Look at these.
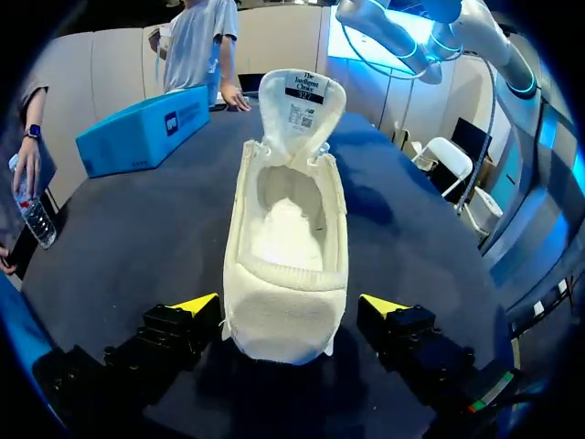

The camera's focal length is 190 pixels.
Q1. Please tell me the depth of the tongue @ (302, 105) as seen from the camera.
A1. 145 millimeters

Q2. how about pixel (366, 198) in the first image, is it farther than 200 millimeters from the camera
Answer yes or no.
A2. Yes

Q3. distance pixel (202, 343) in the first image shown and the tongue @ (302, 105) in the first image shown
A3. 183 millimeters

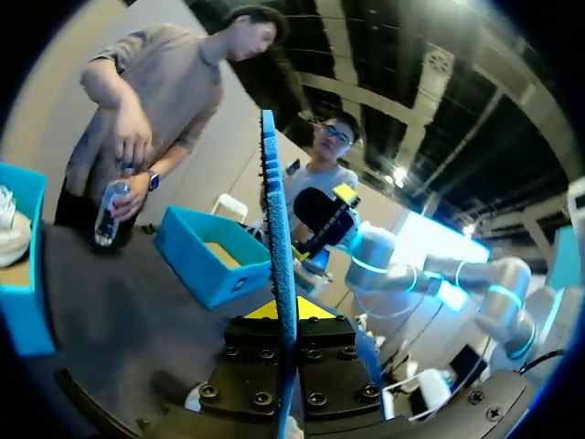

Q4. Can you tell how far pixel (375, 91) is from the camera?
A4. 3172 millimeters

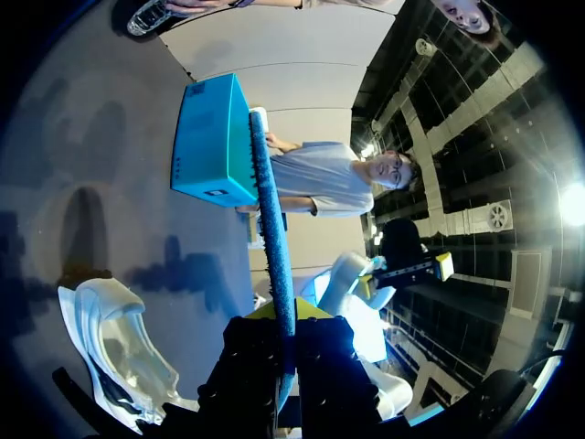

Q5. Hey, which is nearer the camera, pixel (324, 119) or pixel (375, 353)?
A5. Pixel (375, 353)

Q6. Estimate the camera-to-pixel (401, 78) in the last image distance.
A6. 3301 millimeters

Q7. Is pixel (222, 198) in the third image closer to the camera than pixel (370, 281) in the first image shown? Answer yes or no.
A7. No

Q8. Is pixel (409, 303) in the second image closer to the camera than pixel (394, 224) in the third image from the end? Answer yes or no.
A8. No

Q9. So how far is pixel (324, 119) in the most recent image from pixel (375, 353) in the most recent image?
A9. 2799 millimeters

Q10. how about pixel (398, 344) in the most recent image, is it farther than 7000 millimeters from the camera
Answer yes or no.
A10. No

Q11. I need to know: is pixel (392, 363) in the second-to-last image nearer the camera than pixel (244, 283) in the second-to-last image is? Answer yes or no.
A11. No

